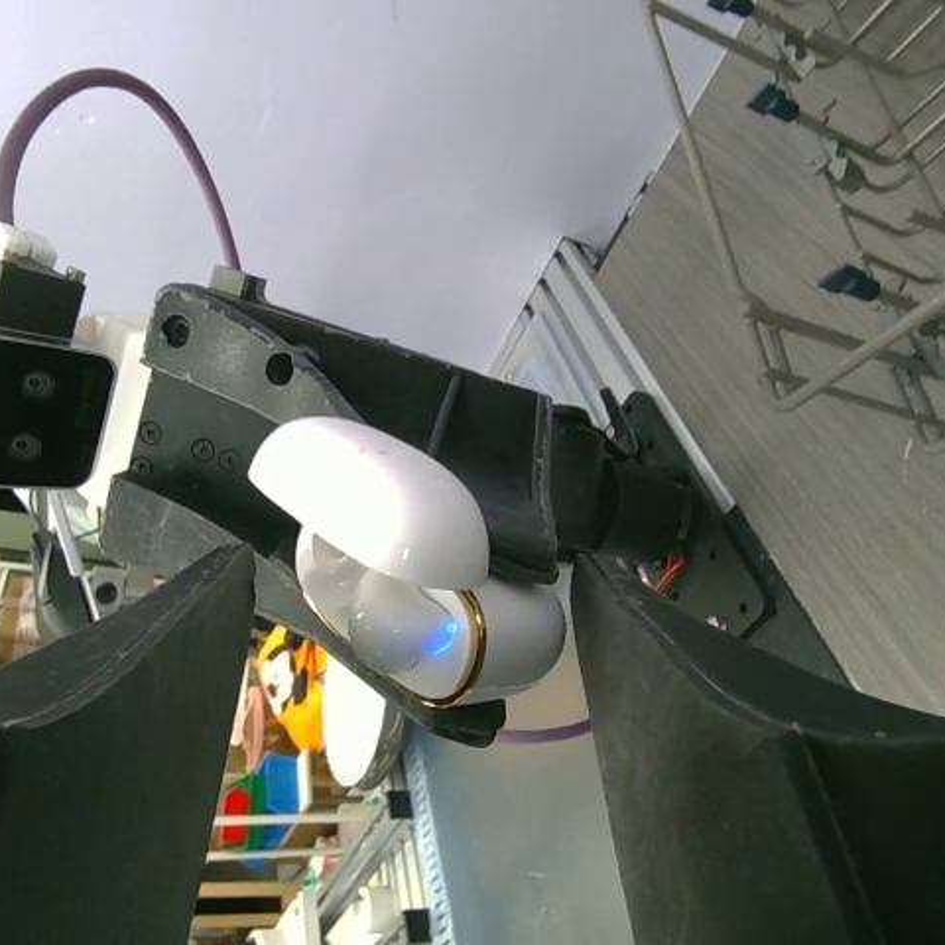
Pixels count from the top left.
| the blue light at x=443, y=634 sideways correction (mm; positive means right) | 6 |
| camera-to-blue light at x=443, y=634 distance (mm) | 117 |
